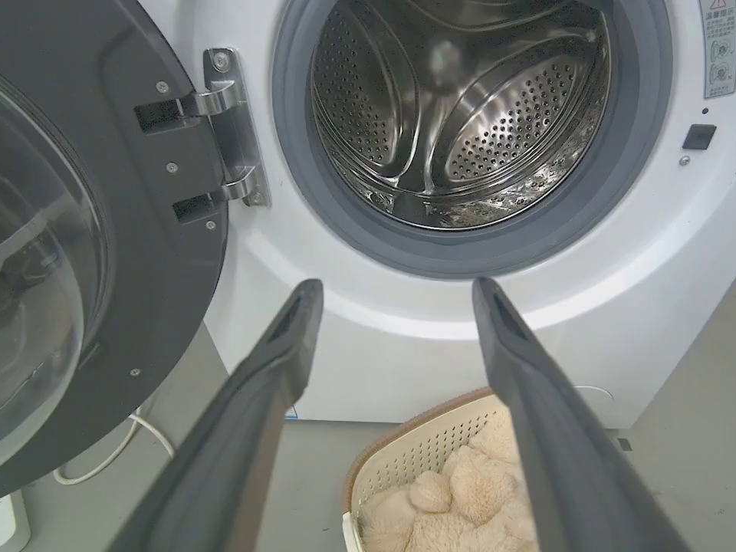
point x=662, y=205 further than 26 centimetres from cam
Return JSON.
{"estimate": true}

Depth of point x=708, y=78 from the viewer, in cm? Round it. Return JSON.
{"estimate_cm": 26}

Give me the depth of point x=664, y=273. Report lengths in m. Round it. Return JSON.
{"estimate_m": 0.36}

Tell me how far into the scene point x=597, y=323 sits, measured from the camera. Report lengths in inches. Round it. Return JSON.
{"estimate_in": 16}

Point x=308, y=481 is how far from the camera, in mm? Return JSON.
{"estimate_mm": 575}

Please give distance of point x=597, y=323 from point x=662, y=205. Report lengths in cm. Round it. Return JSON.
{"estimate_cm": 15}

